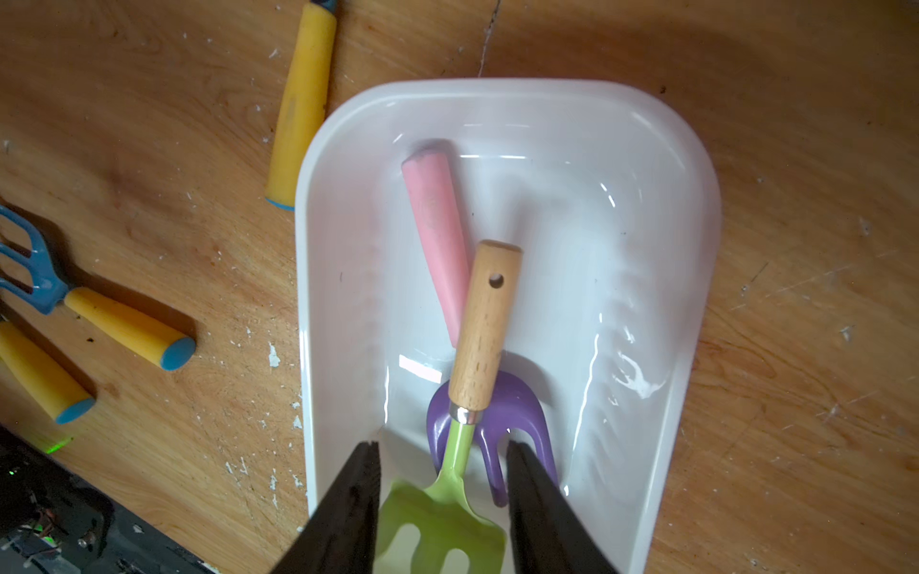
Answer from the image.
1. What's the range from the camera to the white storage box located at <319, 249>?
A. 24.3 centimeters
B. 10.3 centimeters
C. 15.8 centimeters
C
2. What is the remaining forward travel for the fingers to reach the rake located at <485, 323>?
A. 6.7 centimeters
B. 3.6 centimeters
A
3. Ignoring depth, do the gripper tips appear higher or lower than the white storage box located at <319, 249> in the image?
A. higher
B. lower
B
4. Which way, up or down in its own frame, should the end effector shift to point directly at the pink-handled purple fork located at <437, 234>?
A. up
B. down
A
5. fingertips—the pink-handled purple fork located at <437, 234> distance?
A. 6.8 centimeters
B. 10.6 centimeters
B
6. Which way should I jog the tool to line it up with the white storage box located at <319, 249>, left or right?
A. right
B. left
B
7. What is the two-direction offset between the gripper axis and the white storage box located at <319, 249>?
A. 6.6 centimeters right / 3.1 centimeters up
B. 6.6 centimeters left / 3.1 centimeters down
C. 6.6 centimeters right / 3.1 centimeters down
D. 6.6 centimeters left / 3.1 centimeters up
D
